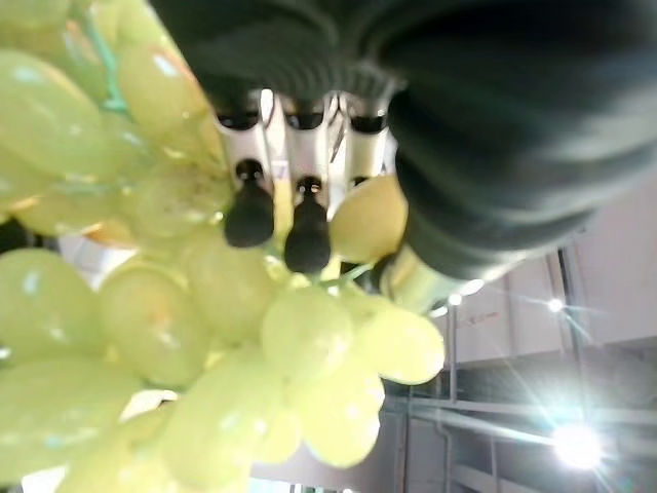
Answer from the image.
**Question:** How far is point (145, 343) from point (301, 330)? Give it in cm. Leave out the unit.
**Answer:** 4.2

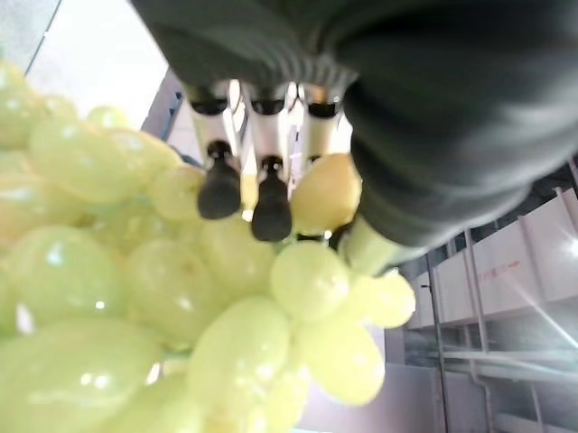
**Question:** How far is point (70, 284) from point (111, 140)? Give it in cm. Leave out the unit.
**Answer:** 5.8

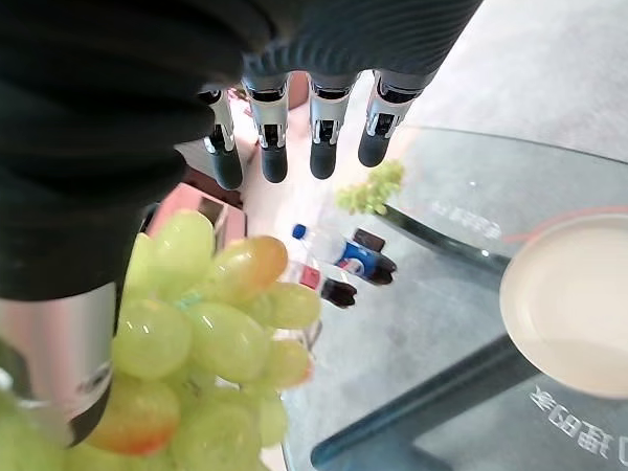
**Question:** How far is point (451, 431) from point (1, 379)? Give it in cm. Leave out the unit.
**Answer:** 55.3

